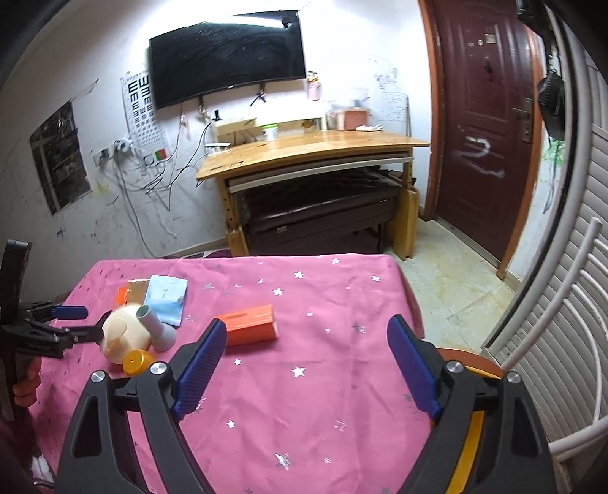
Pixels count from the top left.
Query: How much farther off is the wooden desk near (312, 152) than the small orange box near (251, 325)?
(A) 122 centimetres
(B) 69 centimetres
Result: B
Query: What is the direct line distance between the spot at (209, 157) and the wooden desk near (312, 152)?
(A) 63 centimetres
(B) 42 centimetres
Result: A
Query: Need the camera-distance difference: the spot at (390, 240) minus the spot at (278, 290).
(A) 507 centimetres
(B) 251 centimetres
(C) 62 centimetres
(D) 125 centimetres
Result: D
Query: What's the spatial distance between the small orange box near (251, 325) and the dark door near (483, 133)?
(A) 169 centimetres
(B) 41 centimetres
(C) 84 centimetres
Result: A
